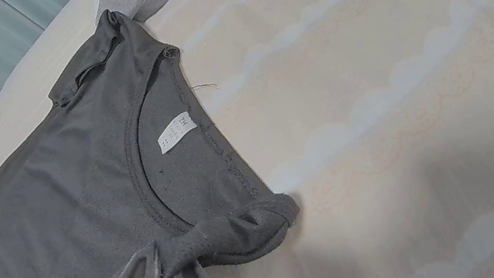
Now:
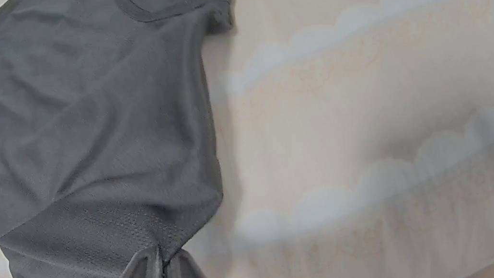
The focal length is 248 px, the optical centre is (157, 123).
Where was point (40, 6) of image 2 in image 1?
[53, 168]
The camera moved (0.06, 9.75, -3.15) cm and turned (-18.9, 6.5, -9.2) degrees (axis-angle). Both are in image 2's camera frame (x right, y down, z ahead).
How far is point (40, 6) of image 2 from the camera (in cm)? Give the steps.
In image 1: (53, 168)
Lens distortion: too large to triangulate
Depth ≈ 29.5 cm
